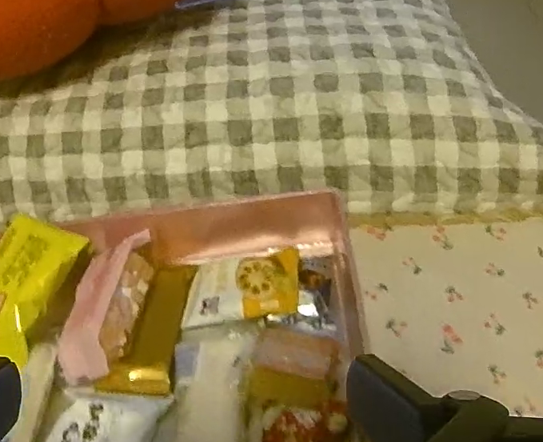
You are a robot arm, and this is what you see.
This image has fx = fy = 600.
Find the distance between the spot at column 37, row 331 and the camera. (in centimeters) Roughly 32.7 cm.
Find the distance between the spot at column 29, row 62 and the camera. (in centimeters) Roughly 41.1 cm.
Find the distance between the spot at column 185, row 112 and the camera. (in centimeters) Roughly 41.0 cm.
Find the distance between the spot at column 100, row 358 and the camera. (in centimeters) Roughly 29.7 cm.
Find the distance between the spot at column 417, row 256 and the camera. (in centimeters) Roughly 37.3 cm.
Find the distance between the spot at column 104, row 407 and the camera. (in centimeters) Roughly 28.9 cm.
